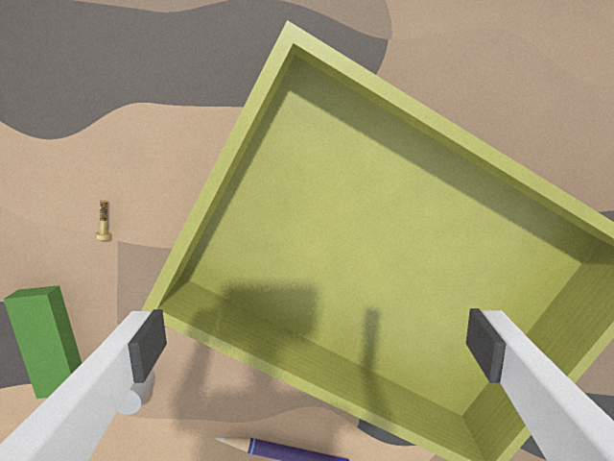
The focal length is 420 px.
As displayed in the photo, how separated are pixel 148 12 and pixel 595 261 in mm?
270

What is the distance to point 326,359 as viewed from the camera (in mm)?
246

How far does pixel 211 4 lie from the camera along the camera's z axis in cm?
20.7

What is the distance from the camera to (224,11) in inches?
8.20

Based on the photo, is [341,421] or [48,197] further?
[341,421]

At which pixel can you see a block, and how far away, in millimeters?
(43,336), 243 millimeters

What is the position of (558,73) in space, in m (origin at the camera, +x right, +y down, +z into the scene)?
(0.129, -0.080, 0.218)

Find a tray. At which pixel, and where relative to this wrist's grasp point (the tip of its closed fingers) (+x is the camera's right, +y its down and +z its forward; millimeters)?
(383,255), offset (41, -10, 132)

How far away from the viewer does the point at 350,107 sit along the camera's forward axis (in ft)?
0.72

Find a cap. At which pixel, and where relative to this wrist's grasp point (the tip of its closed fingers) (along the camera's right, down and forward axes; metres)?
(136, 396), offset (-0.099, 0.069, 0.131)

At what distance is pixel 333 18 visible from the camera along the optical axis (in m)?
0.21

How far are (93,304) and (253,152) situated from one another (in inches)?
5.23

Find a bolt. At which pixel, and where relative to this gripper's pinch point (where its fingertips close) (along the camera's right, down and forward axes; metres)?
(103, 222), offset (-0.113, -0.029, 0.122)

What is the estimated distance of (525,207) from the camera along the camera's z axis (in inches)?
9.23

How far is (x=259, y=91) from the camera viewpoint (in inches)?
6.95

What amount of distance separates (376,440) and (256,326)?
0.12 meters

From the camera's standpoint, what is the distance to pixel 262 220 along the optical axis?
235 millimetres

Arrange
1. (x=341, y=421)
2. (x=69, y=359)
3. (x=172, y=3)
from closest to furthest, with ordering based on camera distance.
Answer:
1. (x=172, y=3)
2. (x=69, y=359)
3. (x=341, y=421)

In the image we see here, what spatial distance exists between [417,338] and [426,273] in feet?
0.14

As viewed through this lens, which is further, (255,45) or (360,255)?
(360,255)

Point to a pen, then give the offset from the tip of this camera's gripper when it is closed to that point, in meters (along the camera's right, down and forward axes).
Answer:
(277, 450), offset (-0.021, 0.117, 0.163)

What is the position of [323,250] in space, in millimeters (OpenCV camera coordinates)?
(9, 11, 240)
